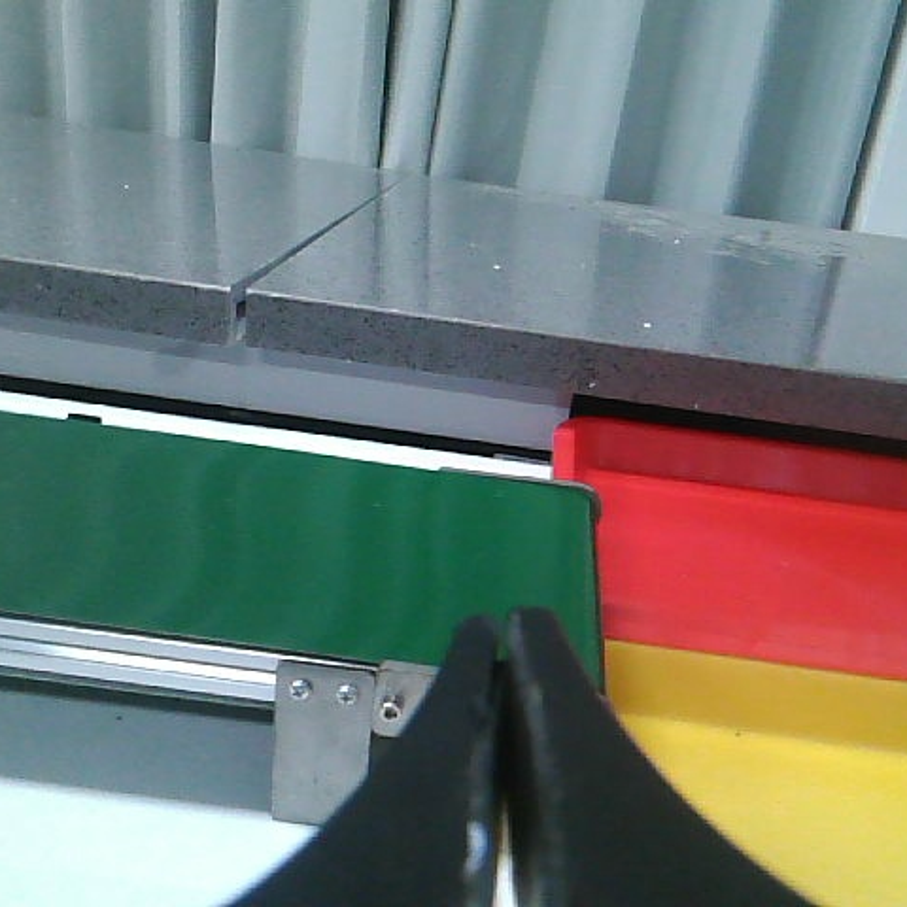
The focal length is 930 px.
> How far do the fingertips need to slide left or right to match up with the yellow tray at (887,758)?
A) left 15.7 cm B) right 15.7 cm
B
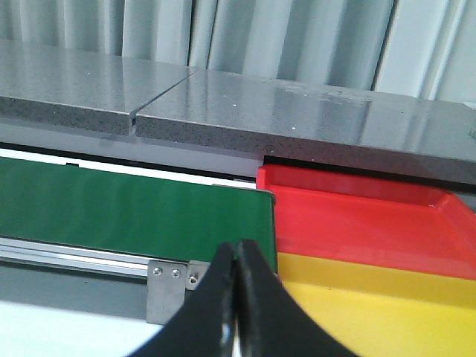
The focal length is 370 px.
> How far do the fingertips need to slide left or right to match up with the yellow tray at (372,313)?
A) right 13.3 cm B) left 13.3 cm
A
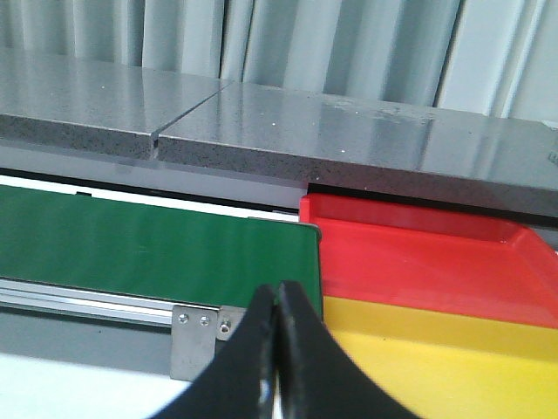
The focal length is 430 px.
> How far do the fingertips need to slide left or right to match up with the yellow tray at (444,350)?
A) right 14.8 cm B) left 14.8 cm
A
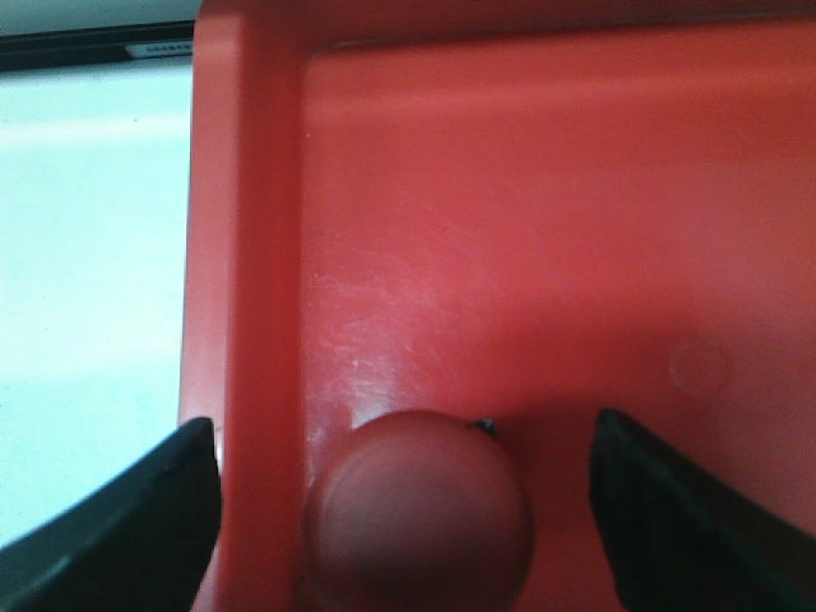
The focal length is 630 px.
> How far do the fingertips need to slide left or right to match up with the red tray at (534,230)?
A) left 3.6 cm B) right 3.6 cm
B
